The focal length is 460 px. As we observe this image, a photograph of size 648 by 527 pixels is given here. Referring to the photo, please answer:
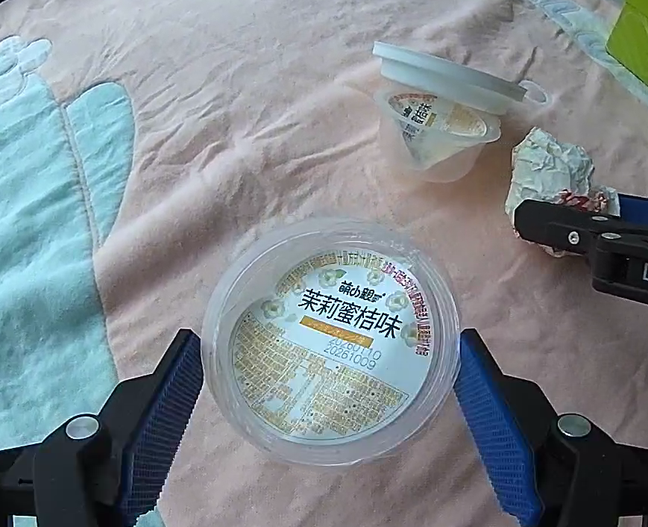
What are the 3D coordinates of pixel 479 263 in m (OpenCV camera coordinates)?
(0.077, 0.001, 0.221)

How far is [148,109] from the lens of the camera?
0.834 feet

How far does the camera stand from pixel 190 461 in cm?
16.7

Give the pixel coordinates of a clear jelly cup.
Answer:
(325, 407)

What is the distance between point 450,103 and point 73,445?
0.756ft

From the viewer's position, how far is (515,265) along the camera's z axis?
0.222 meters

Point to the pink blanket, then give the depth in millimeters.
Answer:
[192, 71], 273 millimeters

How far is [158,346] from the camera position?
0.187m

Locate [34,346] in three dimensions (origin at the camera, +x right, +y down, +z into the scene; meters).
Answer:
(-0.132, 0.041, 0.179)

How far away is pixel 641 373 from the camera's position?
0.639 ft

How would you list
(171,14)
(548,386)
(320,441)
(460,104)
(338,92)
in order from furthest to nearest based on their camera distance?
(171,14) → (338,92) → (460,104) → (548,386) → (320,441)

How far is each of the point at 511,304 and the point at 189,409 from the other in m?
0.162

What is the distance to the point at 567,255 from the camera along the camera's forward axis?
227mm

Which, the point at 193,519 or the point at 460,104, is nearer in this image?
the point at 193,519

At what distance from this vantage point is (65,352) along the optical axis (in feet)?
0.593

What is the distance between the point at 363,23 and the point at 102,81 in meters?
0.196

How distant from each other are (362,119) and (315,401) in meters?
0.190

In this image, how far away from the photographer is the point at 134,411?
8.4 centimetres

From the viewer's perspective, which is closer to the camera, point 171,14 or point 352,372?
point 352,372
